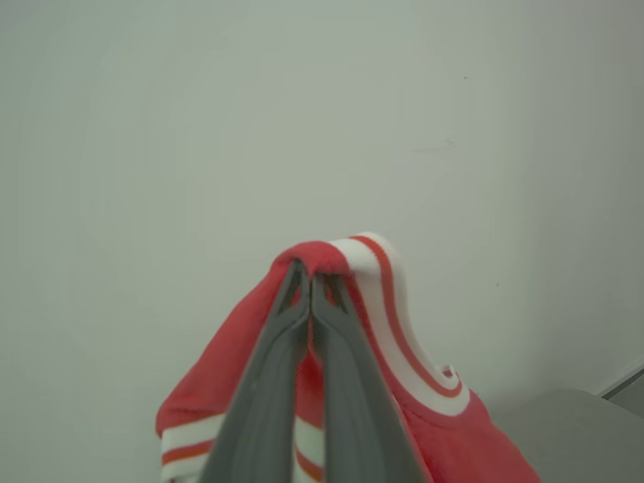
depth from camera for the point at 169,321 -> 45.3 centimetres.
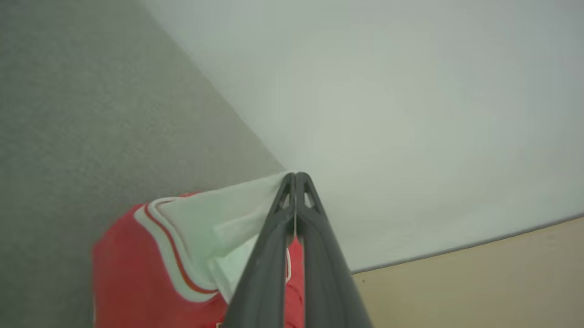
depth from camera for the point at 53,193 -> 14.4 centimetres.
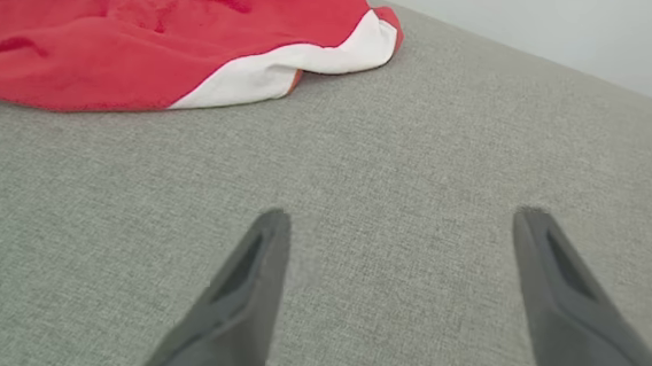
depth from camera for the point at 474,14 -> 64.2 centimetres.
